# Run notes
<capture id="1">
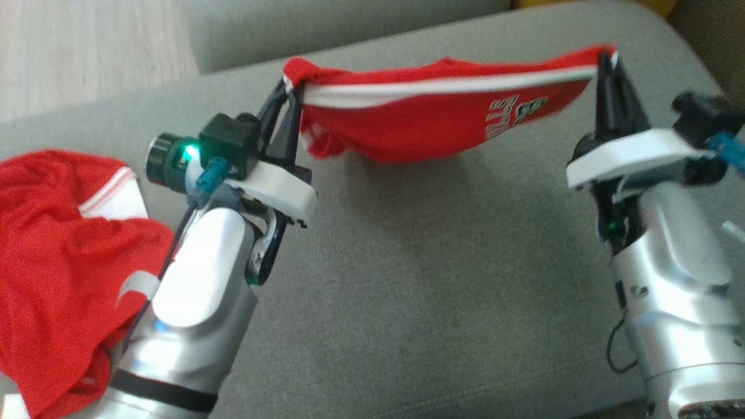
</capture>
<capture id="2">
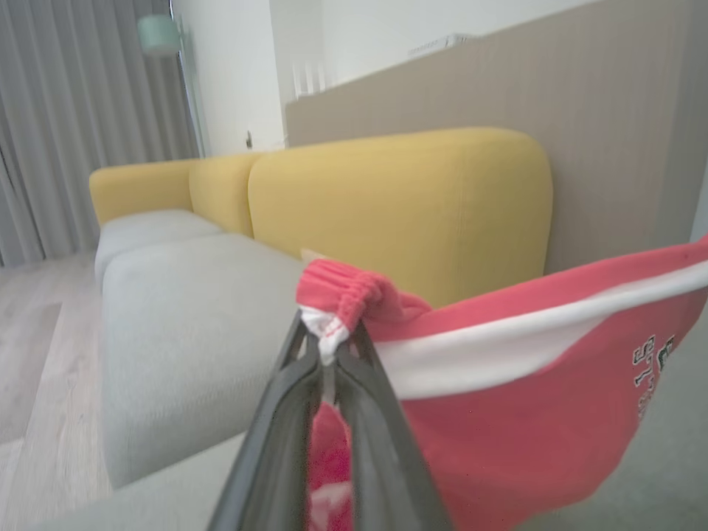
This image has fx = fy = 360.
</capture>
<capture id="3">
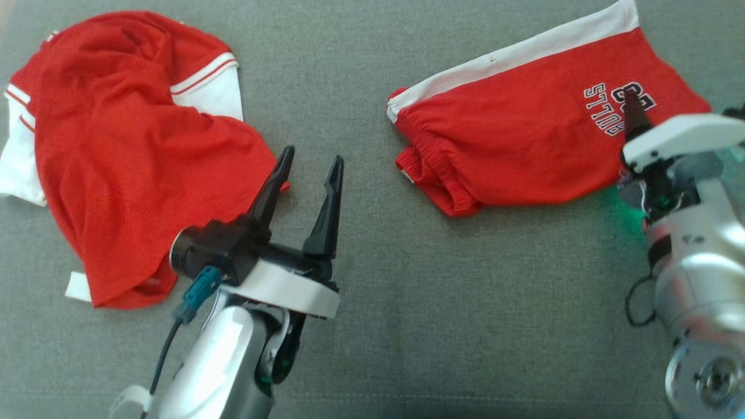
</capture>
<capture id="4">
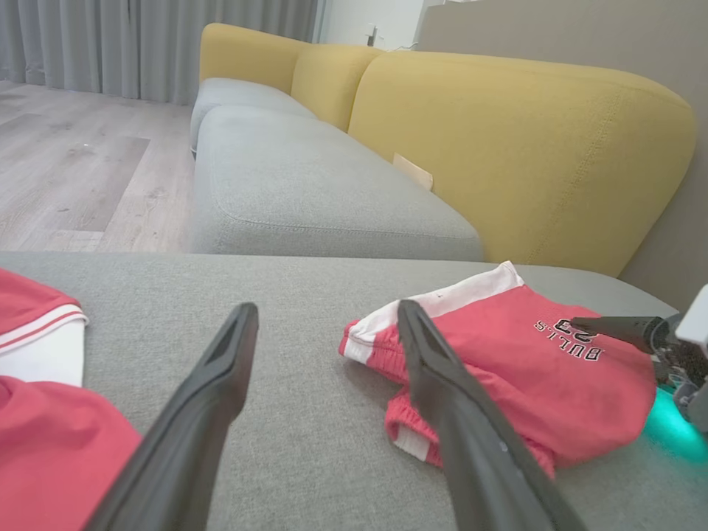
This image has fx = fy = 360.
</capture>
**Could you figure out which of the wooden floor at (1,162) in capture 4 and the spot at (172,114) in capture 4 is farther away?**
the spot at (172,114) in capture 4

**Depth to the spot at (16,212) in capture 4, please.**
1.004 m

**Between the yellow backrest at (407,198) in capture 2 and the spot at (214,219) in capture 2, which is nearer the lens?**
the yellow backrest at (407,198) in capture 2

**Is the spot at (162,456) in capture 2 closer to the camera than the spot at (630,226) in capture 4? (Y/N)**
Y

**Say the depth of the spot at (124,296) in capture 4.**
0.270 m

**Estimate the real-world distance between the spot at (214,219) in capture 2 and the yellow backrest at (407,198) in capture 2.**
1.497 m

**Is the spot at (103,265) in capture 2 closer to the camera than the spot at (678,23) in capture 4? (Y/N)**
N

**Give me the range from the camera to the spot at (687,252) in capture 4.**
0.750 m

